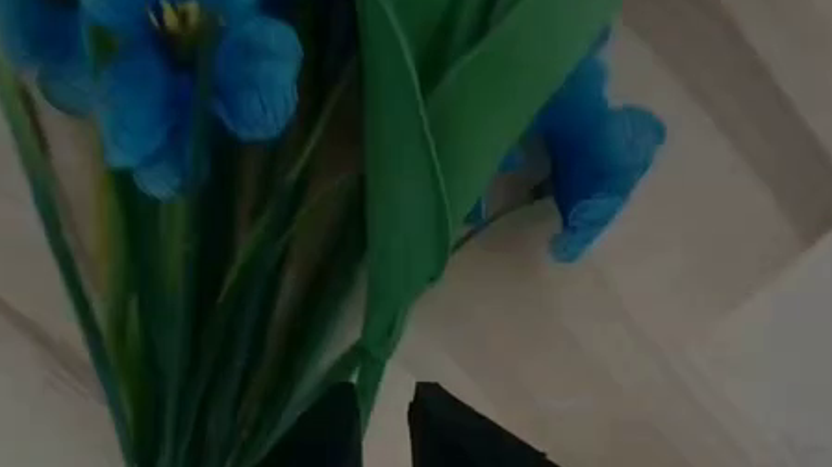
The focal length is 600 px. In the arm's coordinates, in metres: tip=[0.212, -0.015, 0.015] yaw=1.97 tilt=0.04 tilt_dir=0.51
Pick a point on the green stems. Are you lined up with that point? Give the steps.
Green stems: pixel (219, 367)
Where the gripper would land: (384, 371)
Error right in the picture ≈ -0.035 m
Error up in the picture ≈ -0.003 m
Picture right, in the arm's axes = (cos(yaw), sin(yaw)) = (cos(1.97), sin(1.97)) = (-0.389, 0.921)
Picture up, in the arm's axes = (-sin(yaw), cos(yaw)) = (-0.921, -0.389)
Move = error right × picture right + error up × picture up = -0.035 × (-0.389, 0.921) + (-0.003) × (-0.921, -0.389) = (0.016, -0.031) m
Goal = tip + move = (0.212, -0.015) + (0.016, -0.031) = (0.228, -0.046) m
Distance to move = √(0.016² + (-0.031)²) = 0.035 m
Lined up (within 0.02 m)? 0.035 ≥ 0.02, so no
